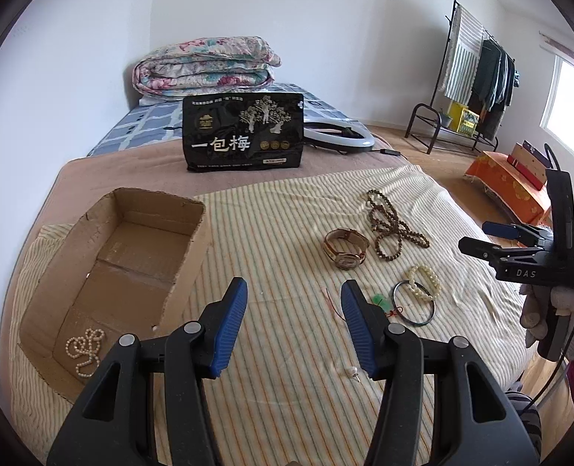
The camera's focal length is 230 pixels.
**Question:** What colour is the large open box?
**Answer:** Brown

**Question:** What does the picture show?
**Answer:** Black gripper fingers reach over a bed with a large open cardboard box on the left and several pieces of jewellery spread out beside it.

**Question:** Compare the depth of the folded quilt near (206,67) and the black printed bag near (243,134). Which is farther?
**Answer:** Probably the folded quilt.

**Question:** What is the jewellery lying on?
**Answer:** A striped bed sheet

